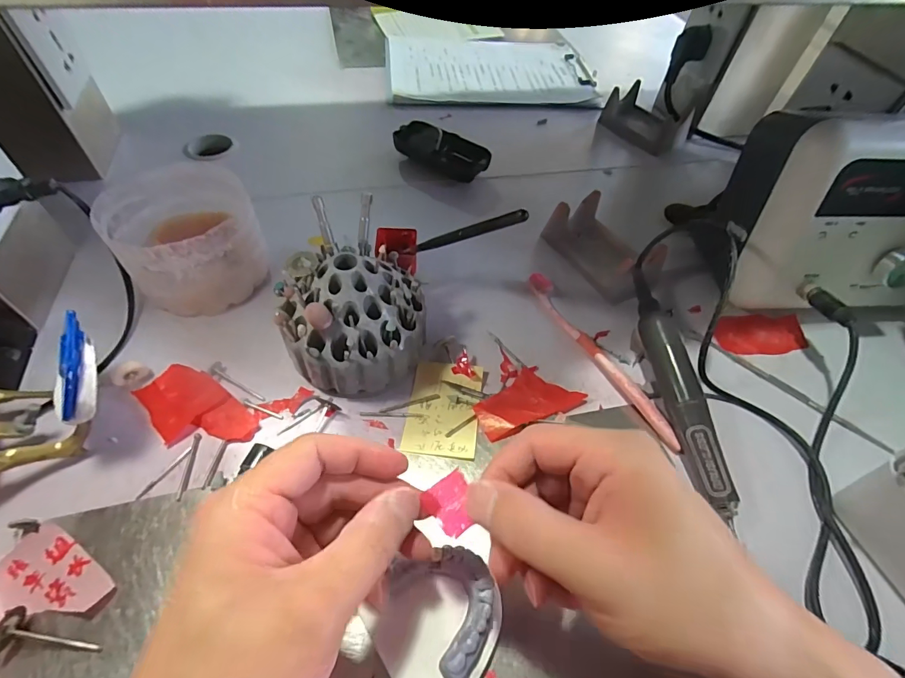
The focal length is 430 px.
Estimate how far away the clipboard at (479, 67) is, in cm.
66.0
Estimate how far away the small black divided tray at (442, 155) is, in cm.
49.2
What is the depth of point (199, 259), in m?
0.315
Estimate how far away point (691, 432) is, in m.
0.301
